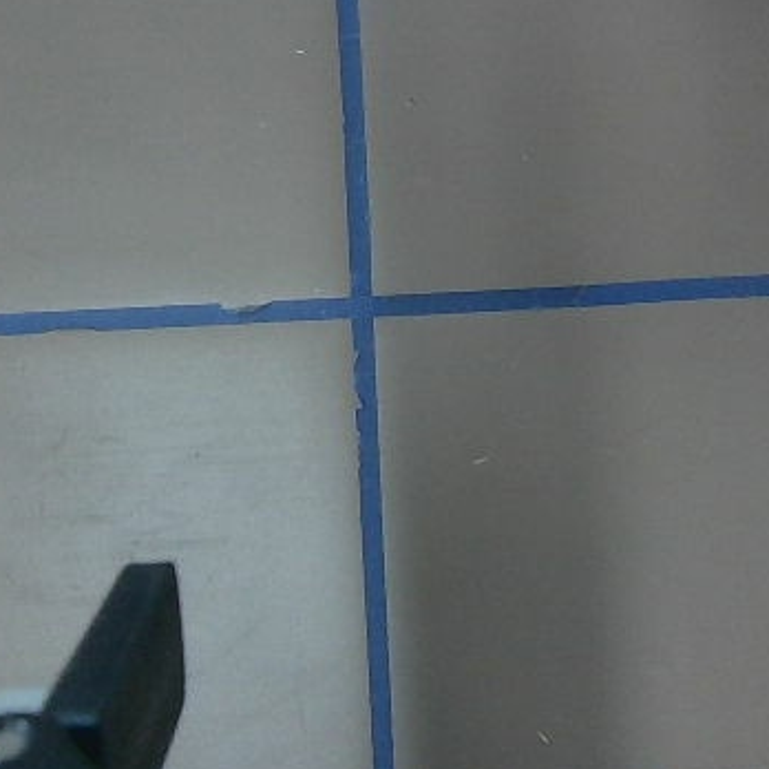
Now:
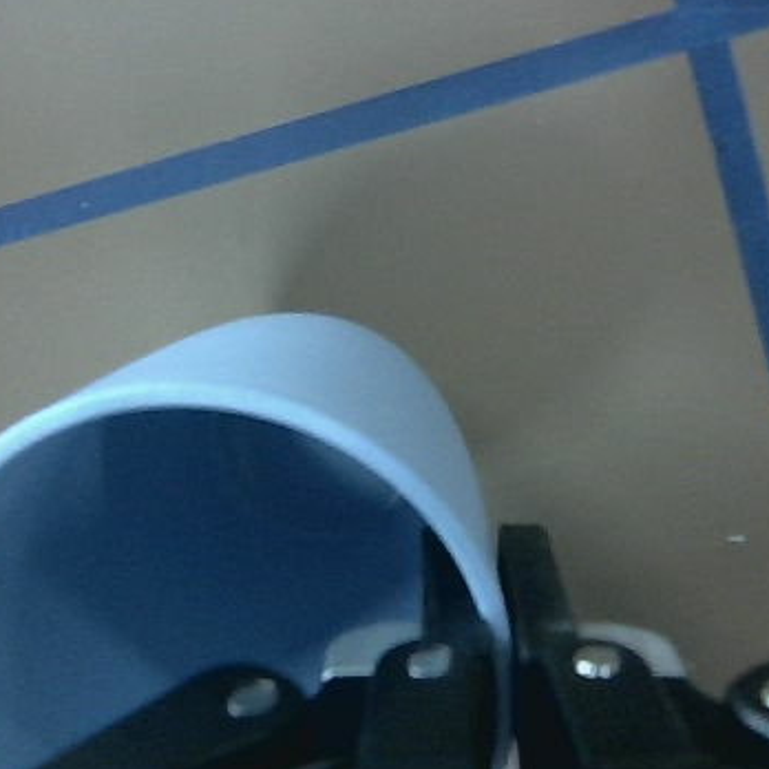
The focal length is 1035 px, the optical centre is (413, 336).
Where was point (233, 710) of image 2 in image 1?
on the gripper
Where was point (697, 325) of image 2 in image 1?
out of view
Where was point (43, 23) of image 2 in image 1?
out of view
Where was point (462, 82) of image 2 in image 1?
out of view
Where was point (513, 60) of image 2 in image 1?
out of view
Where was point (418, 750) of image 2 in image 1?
on the gripper
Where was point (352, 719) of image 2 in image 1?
on the gripper
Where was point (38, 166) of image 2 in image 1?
out of view
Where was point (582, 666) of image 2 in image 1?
on the gripper
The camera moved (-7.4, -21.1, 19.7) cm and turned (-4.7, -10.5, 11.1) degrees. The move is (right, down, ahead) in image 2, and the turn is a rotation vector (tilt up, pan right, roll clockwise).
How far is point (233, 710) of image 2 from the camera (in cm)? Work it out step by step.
Match in image 1: it moves with the camera, so can't triangulate
Depth ≈ 10.5 cm
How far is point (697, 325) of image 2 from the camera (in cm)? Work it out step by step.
Match in image 1: out of view, so can't triangulate
Depth ≈ 24.8 cm
